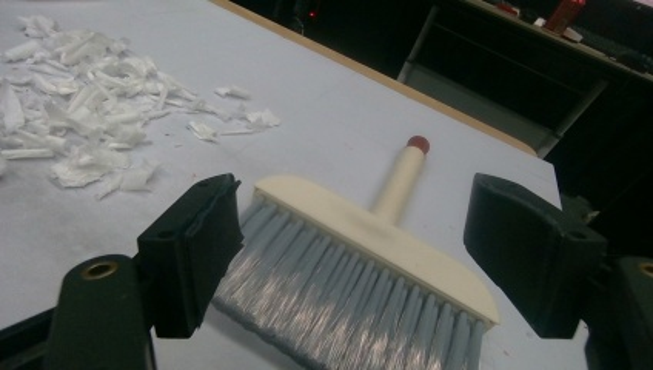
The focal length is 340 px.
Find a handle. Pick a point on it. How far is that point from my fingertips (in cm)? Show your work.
Where the fingertips would meet: at (352, 204), depth ≈ 11.2 cm
Handle: at (408, 164), depth ≈ 30.5 cm
Ahead = object depth - fingertip depth = 30.5 - 11.2 = 19.3 cm
Right of the fingertips ≈ 6.7 cm
Down from the fingertips ≈ -2.5 cm
Straight-line distance = √(ahead² + right² + down²) = √(19.3² + 6.7² + (-2.5)²) = 20.6 cm
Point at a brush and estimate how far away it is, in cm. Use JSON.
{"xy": [361, 301], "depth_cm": 19.0}
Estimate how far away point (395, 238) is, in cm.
22.2
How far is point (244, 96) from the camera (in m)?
0.325
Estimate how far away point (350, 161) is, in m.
0.302
